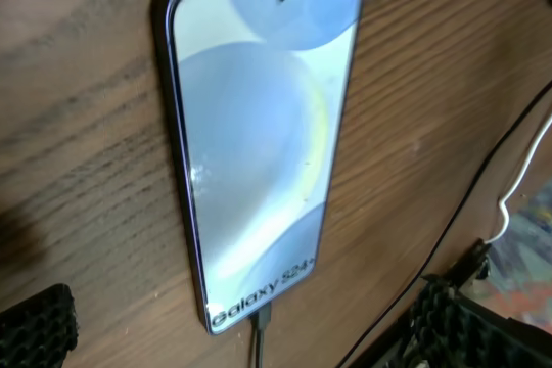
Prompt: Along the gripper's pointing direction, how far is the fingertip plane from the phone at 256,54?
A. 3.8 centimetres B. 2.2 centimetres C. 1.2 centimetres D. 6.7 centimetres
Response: A

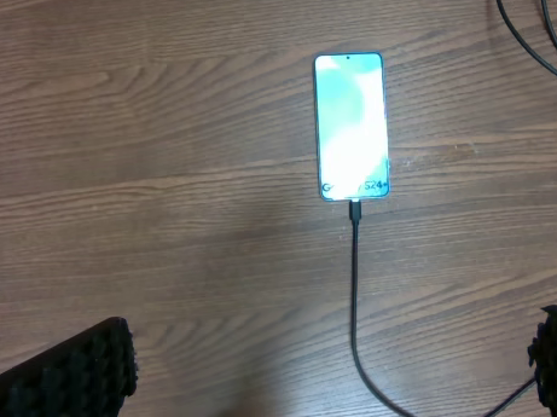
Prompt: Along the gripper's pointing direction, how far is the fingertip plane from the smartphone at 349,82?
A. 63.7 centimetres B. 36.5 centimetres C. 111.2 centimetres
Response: B

